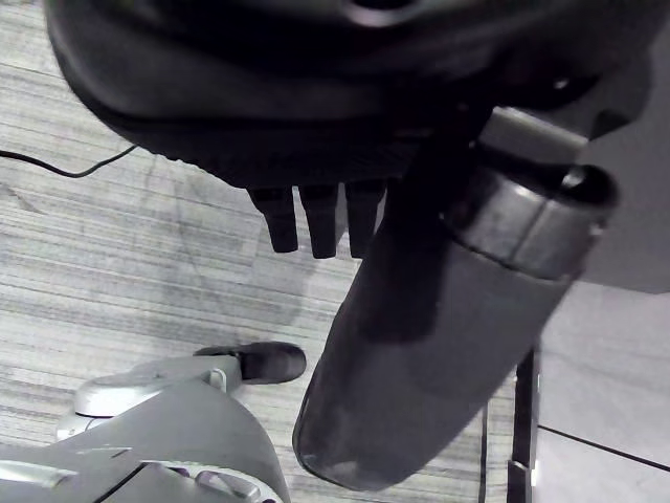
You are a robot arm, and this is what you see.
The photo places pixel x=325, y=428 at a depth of 10.2cm.
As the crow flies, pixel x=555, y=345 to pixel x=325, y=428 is 63.3cm.
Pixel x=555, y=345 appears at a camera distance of 59.1cm.
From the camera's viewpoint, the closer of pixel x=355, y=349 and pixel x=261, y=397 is pixel x=355, y=349.
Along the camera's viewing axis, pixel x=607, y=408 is 47.6cm out.
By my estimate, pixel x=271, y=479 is 18.2cm from the camera.
